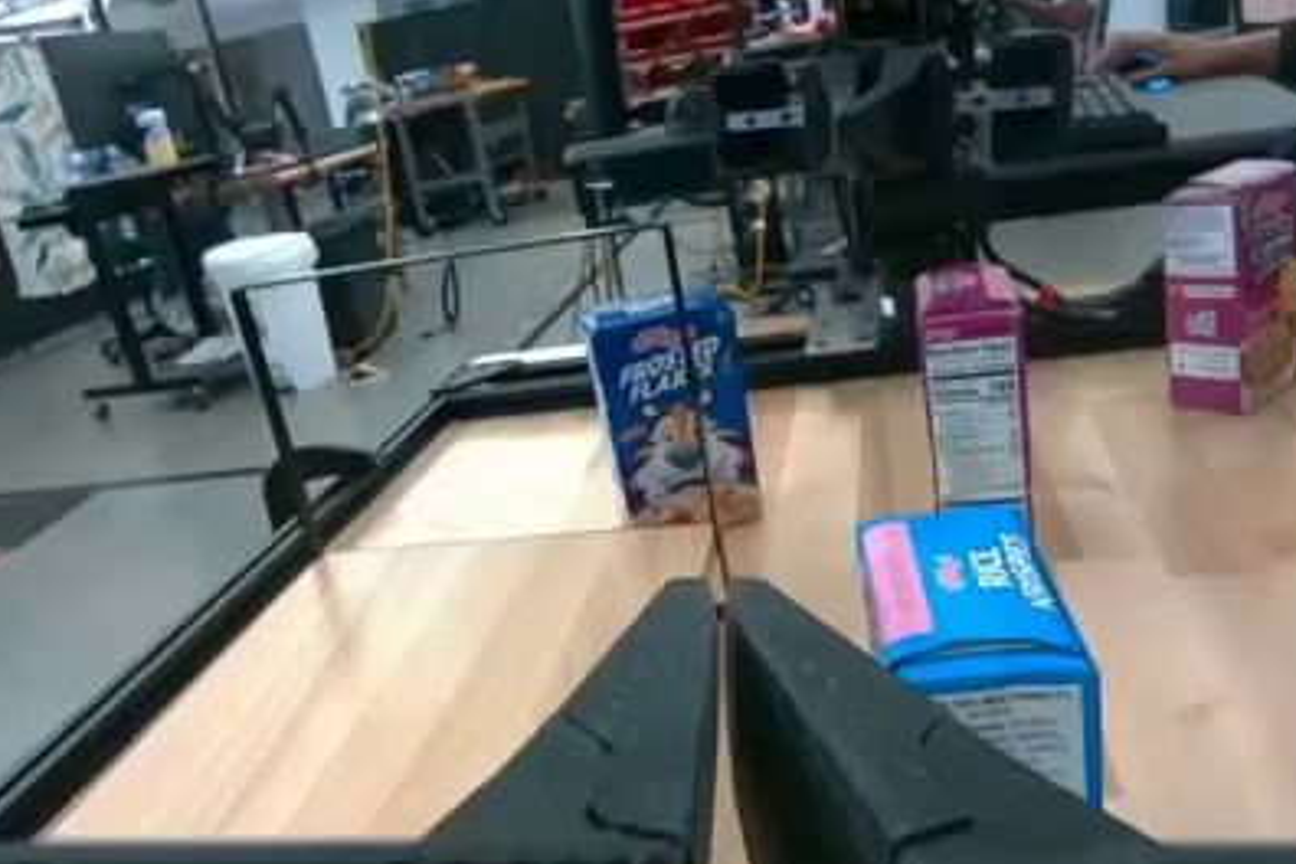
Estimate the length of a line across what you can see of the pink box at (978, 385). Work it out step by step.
Physical span ≈ 3.8 cm
Opposite edges: (927, 388), (1022, 384)
Span in the image = √((1022 − 927)² + (388 − 384)²) = 95 px
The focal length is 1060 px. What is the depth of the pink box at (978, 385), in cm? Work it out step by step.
Distance = focal length × physical span ÷ span in the image = 1060 × 3.8 ÷ 95 = 42.4 cm
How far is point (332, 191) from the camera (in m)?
5.40
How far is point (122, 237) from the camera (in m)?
4.75
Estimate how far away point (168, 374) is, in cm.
456.0
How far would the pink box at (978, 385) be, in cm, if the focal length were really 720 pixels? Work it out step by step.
Distance = focal length × physical span ÷ span in the image = 720 × 3.8 ÷ 95 = 28.8 cm
